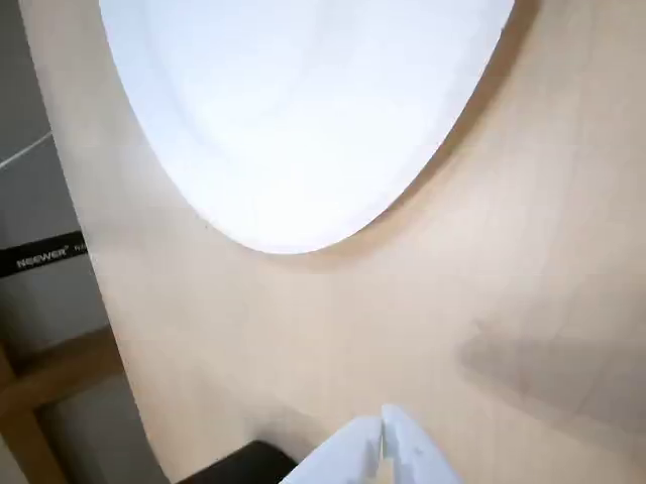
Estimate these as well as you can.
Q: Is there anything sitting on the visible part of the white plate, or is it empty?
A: The part of the plate that can be seen is empty.
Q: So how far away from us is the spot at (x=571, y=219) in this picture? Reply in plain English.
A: It's 8.1 cm away.
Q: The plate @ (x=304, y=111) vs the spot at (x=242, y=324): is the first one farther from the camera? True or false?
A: False.
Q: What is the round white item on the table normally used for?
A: Holding or serving food
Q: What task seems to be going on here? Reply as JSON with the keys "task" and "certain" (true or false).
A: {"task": "tabletop manipulation, possibly involving the plate", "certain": false}
